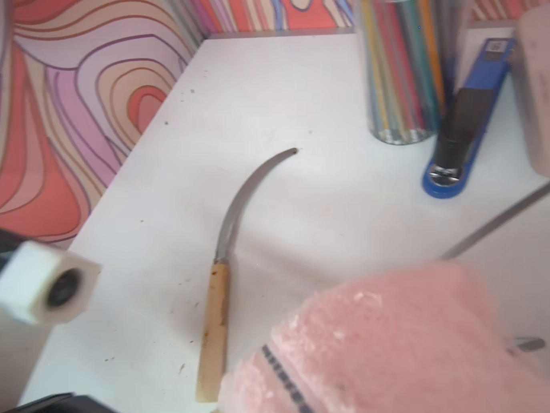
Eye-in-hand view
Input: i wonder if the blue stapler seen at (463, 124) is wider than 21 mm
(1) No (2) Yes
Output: (2) Yes
